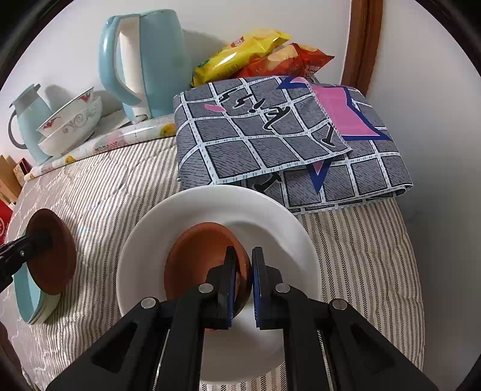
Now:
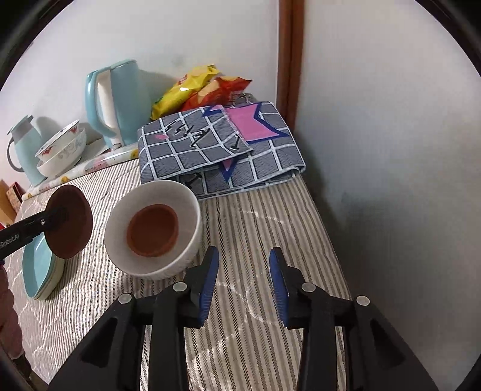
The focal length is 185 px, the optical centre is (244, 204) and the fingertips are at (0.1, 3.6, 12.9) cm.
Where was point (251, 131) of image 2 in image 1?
[345, 122]
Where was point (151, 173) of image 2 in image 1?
[205, 167]
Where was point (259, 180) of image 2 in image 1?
[362, 196]
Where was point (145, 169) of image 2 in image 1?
[191, 157]
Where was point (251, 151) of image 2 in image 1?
[350, 152]
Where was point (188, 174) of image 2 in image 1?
[265, 175]
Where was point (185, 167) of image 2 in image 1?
[266, 163]
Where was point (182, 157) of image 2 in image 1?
[258, 145]
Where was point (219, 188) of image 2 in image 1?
[307, 201]
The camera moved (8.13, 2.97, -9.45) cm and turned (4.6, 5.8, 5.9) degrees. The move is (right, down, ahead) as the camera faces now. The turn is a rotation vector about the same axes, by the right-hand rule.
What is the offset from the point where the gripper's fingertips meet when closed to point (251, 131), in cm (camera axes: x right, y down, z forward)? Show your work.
Match in image 1: (345, 122)
Lens distortion: too large to triangulate
Estimated depth ≈ 29.4 cm
Right of the camera ≈ 1.2 cm
Down from the camera ≈ -12.3 cm
Offset = (right, down, depth) − fingertips = (1.2, -12.3, 29.4) − (0.1, 3.6, 12.9) = (1.1, -15.9, 16.5) cm
If I closed now, would that point be between the fingertips? no
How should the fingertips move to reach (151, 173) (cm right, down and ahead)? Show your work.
Match in image 1: (205, 167)
Lens distortion: too large to triangulate
Estimated depth ≈ 22.6 cm
Right of the camera ≈ -12.5 cm
Down from the camera ≈ -4.2 cm
Offset = (right, down, depth) − fingertips = (-12.5, -4.2, 22.6) − (0.1, 3.6, 12.9) = (-12.6, -7.8, 9.7) cm
If I closed now, would that point be between the fingertips? no
